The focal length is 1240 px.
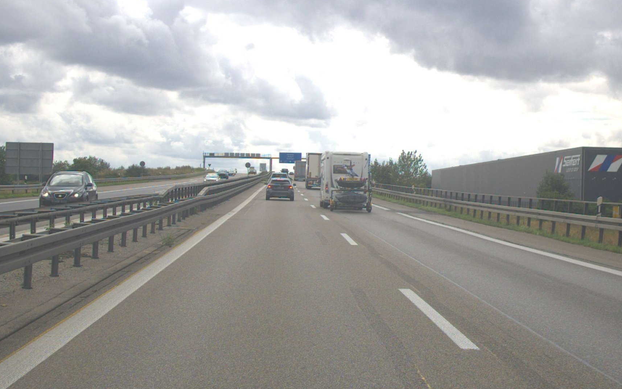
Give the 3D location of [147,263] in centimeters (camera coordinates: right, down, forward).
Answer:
(-284, 120, 2158)

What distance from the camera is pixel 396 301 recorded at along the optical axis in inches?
606

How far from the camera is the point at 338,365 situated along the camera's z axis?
396 inches

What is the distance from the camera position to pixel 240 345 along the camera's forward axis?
11313 millimetres

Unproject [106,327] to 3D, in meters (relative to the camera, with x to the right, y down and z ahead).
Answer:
(-2.08, 1.33, 12.59)

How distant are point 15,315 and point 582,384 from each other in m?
6.71

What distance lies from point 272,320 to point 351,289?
3920mm

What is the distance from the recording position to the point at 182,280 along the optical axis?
18.0 metres

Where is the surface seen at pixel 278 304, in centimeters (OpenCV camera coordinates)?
(-39, 131, 1482)

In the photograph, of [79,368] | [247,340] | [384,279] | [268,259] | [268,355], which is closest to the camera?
[79,368]

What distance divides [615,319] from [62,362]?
6.46m

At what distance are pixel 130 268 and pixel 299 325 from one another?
8.18 metres

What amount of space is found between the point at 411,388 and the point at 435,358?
1466mm

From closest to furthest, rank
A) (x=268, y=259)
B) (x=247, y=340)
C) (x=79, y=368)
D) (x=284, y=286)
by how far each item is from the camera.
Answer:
(x=79, y=368)
(x=247, y=340)
(x=284, y=286)
(x=268, y=259)

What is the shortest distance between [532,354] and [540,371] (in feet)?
2.83

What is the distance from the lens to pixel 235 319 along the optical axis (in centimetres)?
1323

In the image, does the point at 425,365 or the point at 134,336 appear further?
the point at 134,336

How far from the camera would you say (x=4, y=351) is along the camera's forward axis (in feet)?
36.1

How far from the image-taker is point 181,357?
10.5m

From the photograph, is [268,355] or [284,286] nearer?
[268,355]

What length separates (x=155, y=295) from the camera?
15826 millimetres

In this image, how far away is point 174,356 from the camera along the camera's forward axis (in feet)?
34.2

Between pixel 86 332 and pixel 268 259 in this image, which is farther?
pixel 268 259
